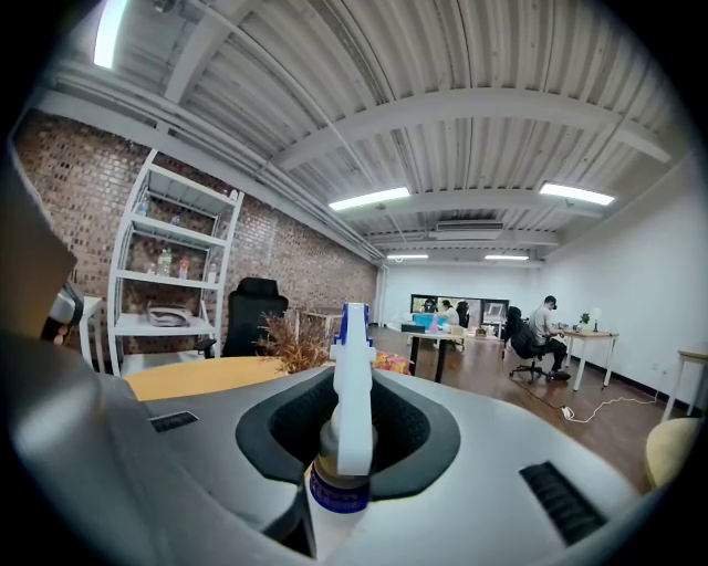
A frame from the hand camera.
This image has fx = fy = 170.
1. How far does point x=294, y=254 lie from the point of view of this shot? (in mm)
That's 3340 mm.
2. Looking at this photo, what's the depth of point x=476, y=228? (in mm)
Point x=476, y=228 sits about 3104 mm away.
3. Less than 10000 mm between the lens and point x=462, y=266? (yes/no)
yes
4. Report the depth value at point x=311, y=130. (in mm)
I'd say 1775 mm.
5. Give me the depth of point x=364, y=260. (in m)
I'd say 5.580 m.
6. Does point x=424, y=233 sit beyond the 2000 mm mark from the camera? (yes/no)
yes
